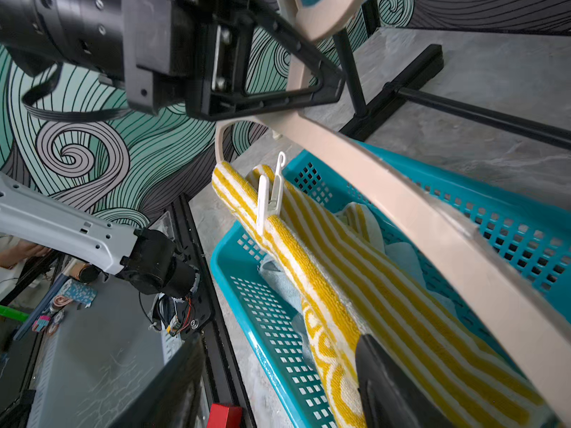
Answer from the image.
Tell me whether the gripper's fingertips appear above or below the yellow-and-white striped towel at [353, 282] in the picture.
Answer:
In the picture, the gripper's fingertips are below the yellow-and-white striped towel at [353, 282].
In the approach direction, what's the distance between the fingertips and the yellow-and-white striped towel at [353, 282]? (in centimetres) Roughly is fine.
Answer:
Something like 11 cm.
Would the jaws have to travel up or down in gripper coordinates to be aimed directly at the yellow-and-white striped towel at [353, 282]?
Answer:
Move the gripper down.
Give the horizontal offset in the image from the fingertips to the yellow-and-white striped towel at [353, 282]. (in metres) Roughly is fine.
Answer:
Just about 0.07 m to the right.
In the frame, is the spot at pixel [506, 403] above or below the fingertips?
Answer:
In the frame, the spot at pixel [506, 403] is below the fingertips.
